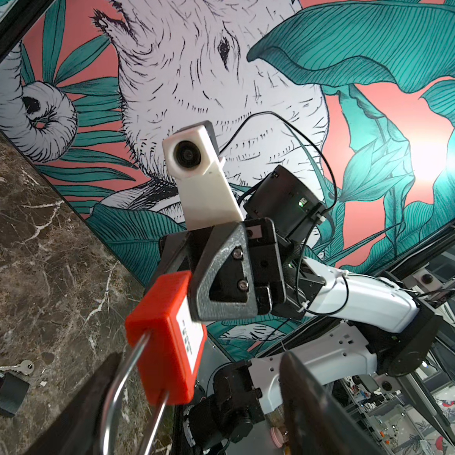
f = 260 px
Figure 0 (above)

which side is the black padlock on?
left
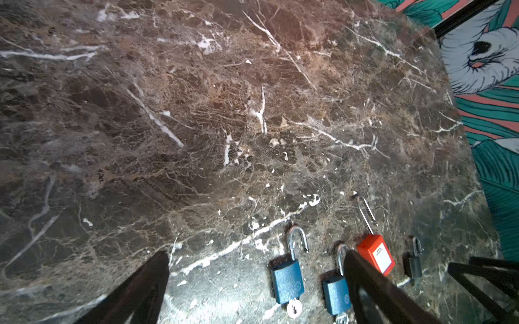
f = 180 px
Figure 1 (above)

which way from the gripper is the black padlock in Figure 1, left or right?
right
